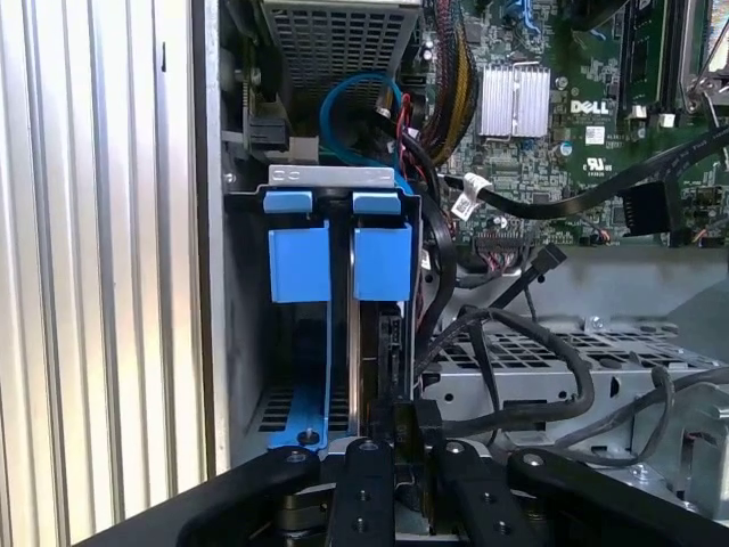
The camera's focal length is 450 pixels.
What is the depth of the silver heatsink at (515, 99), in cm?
27.9
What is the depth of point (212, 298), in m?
0.146
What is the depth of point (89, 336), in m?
0.309
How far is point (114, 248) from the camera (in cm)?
30.4
